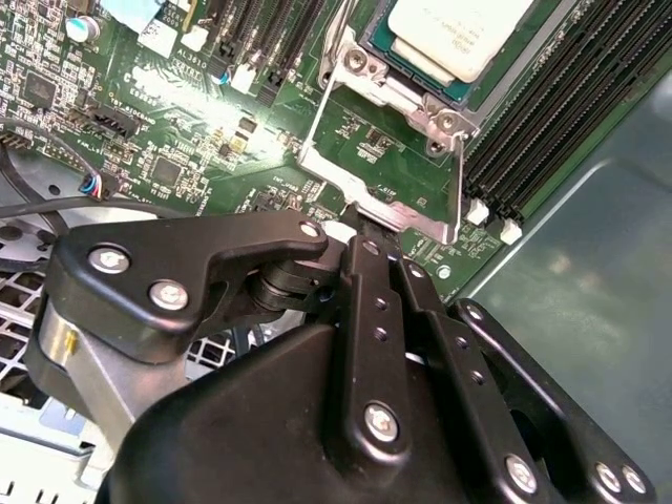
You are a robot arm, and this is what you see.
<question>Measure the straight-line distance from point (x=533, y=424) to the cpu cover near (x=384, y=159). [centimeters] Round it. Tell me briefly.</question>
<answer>Best guess: 13 centimeters.</answer>
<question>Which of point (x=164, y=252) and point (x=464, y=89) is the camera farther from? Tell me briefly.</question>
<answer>It would be point (x=464, y=89).</answer>
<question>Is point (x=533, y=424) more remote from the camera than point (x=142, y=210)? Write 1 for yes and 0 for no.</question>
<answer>0</answer>
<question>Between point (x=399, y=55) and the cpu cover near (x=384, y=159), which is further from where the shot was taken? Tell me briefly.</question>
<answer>The cpu cover near (x=384, y=159), it's more distant.</answer>
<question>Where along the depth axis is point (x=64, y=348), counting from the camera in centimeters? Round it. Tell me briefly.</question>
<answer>7 centimeters.</answer>
